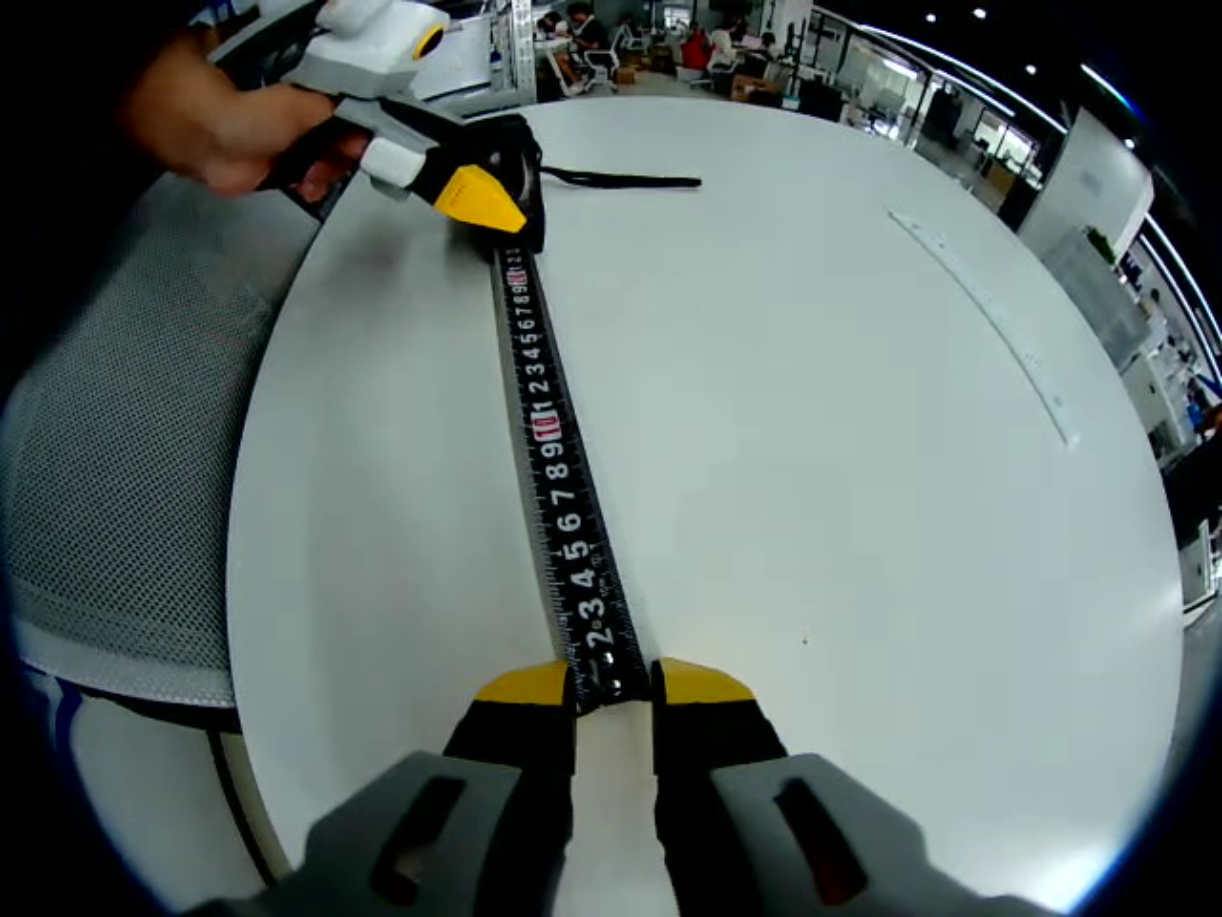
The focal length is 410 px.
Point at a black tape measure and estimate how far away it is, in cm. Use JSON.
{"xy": [583, 591], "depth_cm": 11.9}
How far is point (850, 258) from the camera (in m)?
0.23
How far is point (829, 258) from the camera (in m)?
0.23
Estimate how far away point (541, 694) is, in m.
0.09
